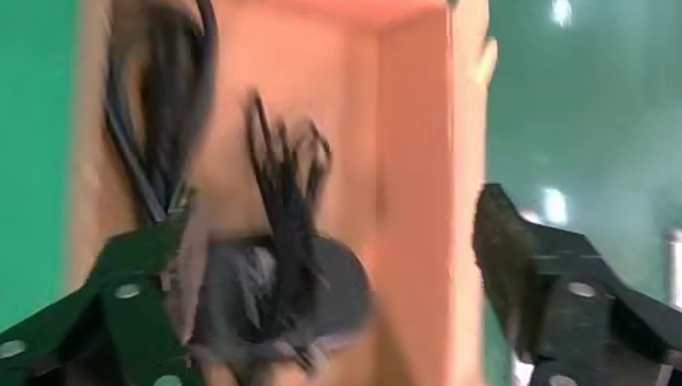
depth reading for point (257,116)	328 mm.
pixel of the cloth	Not in frame.
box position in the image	(412,133)
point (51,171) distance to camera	266 mm.
